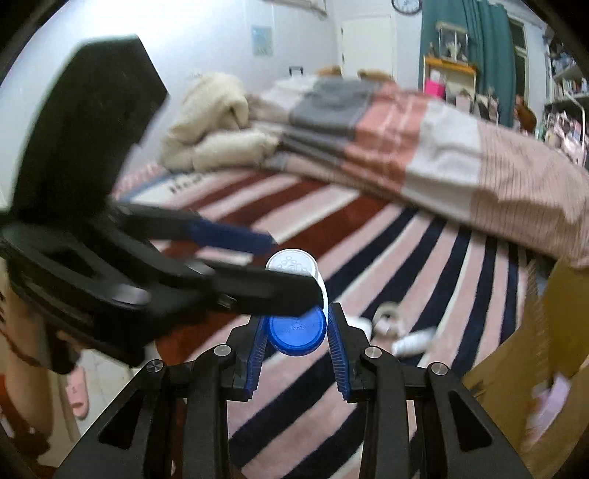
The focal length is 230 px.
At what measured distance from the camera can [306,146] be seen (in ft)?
1.801

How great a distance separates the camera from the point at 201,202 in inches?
19.33

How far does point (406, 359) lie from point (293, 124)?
0.601 m

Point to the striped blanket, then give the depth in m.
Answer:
(423,258), 0.338 m

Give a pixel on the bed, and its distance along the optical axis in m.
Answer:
(387, 265), 0.329 m

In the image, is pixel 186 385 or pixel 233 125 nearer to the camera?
pixel 186 385

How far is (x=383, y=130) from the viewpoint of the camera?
449 mm

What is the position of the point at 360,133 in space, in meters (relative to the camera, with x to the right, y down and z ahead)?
(0.160, -0.280, 0.471)

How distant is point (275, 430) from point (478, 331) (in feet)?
0.936

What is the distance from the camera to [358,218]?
1.395 ft

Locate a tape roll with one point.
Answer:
(387,313)

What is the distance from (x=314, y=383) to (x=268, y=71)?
277.1 centimetres

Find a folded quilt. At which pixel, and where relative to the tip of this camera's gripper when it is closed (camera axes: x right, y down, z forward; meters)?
[387, 122], offset (0.229, -0.355, 0.331)

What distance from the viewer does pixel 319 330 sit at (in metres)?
0.101

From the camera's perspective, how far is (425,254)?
0.346m

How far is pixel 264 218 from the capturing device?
16.84 inches

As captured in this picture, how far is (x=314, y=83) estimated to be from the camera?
56.4cm

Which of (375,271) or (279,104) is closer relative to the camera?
(375,271)

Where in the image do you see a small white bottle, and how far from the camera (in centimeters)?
(412, 341), 21.6 centimeters

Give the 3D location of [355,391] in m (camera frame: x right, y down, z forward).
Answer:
(0.020, 0.046, 0.063)

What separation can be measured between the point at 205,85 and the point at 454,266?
33.12 inches

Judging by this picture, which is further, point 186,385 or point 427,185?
point 427,185
